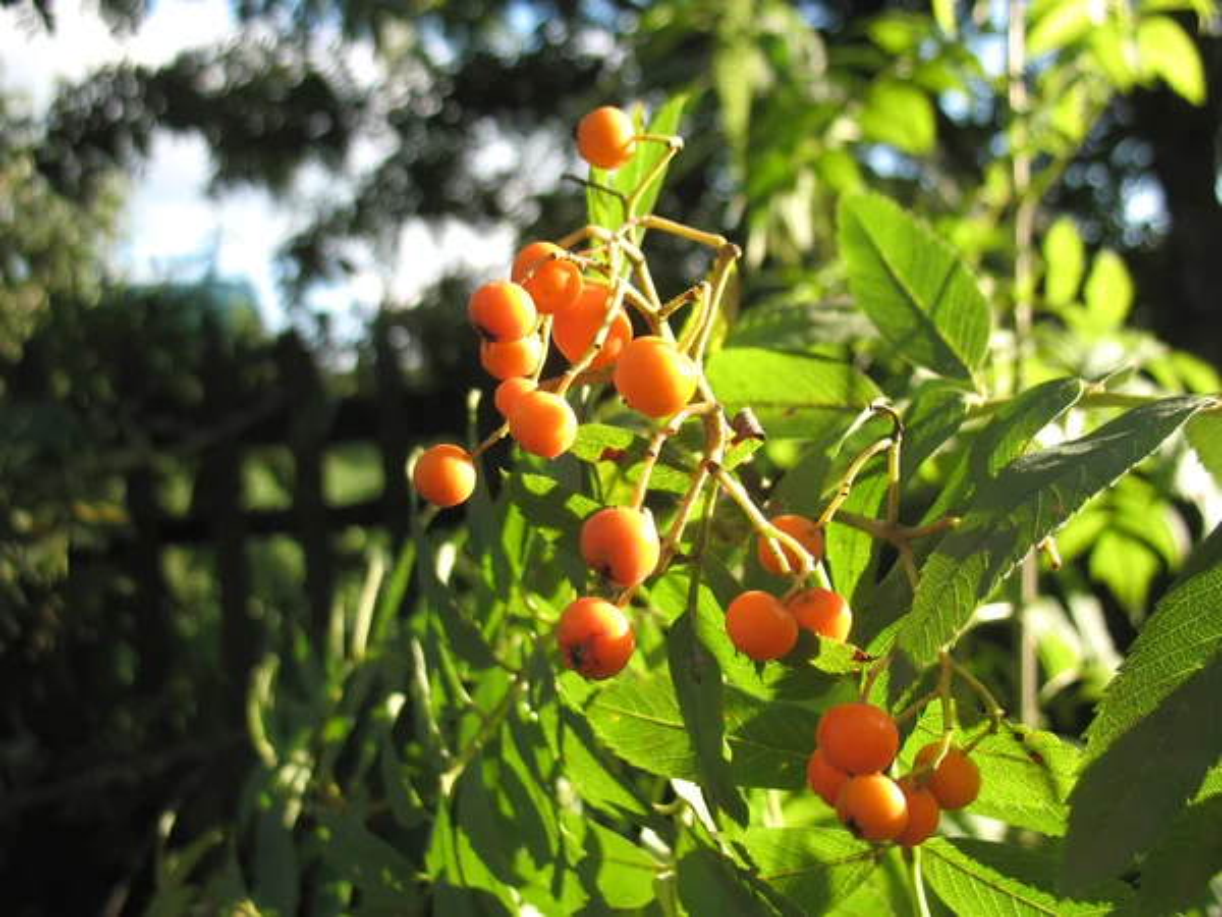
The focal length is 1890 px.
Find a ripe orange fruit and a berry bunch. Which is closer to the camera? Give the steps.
Ripe orange fruit: at (589, 325), depth ~ 24.2 cm
Berry bunch: at (876, 791), depth ~ 20.6 cm
Comparison: 20.6 < 24.2
Answer: berry bunch
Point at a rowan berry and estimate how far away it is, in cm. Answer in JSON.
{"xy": [595, 638], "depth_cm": 21.1}
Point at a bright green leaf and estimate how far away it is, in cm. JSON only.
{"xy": [913, 288], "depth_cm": 28.9}
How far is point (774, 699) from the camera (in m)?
0.237
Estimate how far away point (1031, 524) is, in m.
0.207
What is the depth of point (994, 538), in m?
0.208
